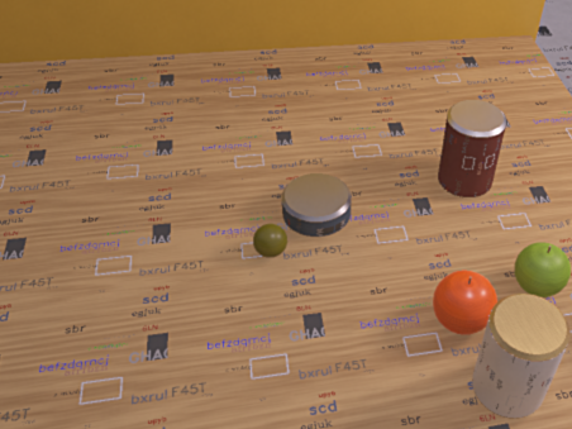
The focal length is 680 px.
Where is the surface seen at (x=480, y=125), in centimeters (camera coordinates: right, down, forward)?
(23.3, -10.7, 79.0)

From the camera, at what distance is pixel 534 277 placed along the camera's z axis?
0.707 meters

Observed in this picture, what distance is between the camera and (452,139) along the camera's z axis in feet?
2.651

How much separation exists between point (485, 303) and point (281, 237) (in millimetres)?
244

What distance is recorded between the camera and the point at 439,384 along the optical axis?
67.2 cm

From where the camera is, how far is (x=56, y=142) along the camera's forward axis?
0.969 m

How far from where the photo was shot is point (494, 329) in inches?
23.06

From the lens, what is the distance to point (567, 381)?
66.3cm

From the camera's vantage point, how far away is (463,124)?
79.3cm

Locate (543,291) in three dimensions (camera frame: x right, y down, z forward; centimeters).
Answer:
(28.2, 8.6, 71.1)

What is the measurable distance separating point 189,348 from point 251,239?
16.0 cm

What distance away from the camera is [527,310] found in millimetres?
596

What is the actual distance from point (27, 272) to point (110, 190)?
5.78 inches

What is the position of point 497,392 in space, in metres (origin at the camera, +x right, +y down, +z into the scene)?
(0.199, 0.169, 0.617)

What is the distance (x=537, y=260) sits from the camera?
0.709m
